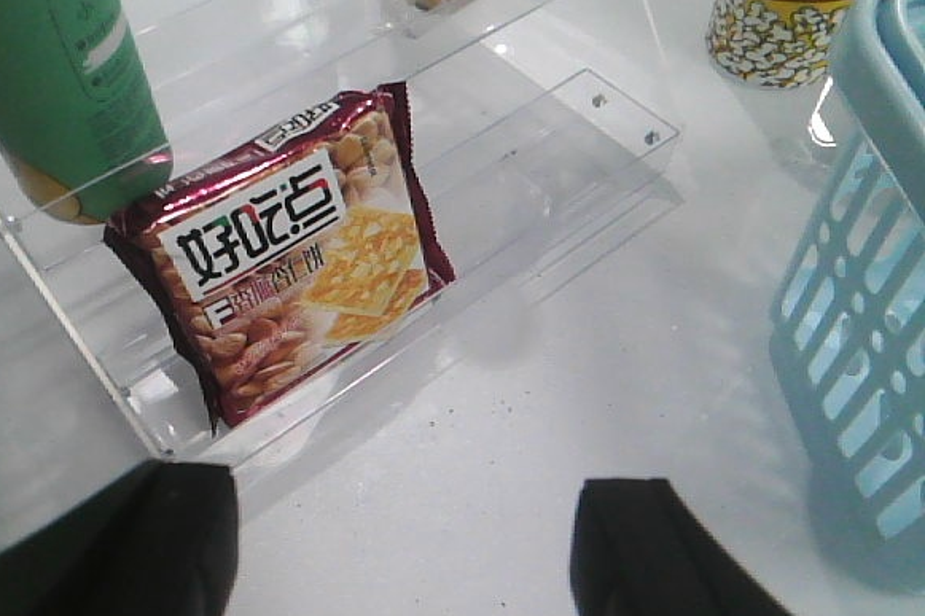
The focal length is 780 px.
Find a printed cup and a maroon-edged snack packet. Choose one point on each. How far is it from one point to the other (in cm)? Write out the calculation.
Printed cup: pixel (772, 35), depth ≈ 50.3 cm
Maroon-edged snack packet: pixel (296, 250), depth ≈ 34.5 cm
Gap in the image plane ≈ 32.1 cm
Depth gap = 50.3 - 34.5 = 15.8 cm
Distance = √(gap in the image plane² + depth gap²) = √(32.1² + 15.8²) = 35.8 cm
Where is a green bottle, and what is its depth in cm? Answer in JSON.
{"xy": [58, 94], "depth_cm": 28.4}
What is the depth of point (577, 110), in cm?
52.6
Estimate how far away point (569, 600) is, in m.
0.350
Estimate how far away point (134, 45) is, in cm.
30.7
